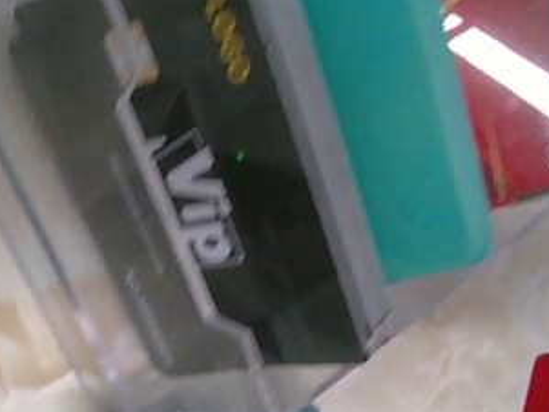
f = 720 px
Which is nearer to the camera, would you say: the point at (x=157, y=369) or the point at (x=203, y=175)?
the point at (x=203, y=175)
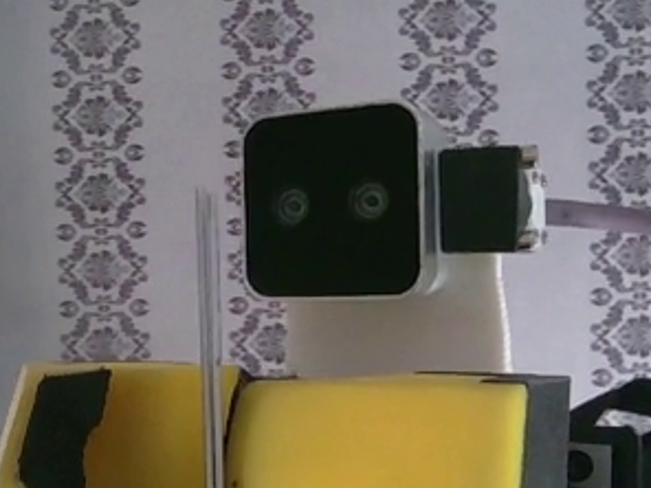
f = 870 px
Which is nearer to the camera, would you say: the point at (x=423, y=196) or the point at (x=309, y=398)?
the point at (x=309, y=398)
